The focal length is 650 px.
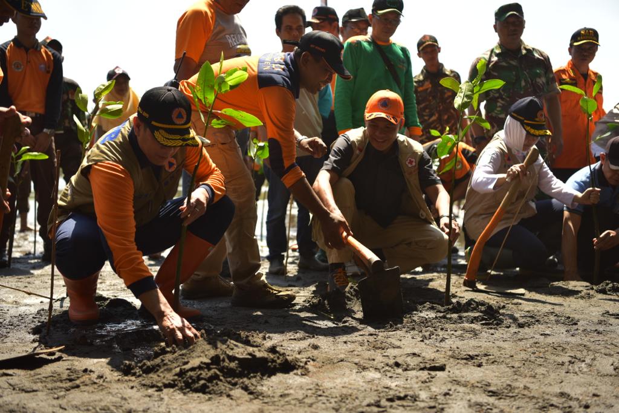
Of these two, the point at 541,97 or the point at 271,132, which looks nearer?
the point at 271,132

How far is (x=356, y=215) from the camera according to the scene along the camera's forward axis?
4809mm

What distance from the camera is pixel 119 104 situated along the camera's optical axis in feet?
11.2

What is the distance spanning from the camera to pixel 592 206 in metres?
4.88

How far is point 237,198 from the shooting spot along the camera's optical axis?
419 centimetres

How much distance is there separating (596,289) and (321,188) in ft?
7.07

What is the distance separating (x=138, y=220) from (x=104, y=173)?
52cm

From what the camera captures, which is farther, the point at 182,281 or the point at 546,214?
the point at 546,214

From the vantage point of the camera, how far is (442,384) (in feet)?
8.79

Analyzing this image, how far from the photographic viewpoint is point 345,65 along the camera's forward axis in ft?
19.0

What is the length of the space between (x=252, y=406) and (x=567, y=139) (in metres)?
5.26

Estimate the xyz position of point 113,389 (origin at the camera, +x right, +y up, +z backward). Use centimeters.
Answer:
(-78, -73, -260)

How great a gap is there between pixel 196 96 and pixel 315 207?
0.98 metres

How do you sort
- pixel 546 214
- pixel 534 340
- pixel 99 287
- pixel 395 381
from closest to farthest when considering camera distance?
pixel 395 381, pixel 534 340, pixel 99 287, pixel 546 214

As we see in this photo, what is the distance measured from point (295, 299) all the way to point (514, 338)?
1.44m

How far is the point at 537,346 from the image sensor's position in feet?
10.7

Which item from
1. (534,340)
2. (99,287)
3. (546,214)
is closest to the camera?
(534,340)

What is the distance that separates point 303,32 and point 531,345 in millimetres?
3597

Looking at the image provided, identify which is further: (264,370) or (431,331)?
(431,331)

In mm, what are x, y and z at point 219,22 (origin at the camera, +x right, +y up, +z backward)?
(-657, 1345, -4777)

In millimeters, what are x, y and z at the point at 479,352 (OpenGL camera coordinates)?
(816, -701, -3141)

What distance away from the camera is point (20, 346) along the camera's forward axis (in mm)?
3193

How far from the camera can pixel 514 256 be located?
5.29 meters
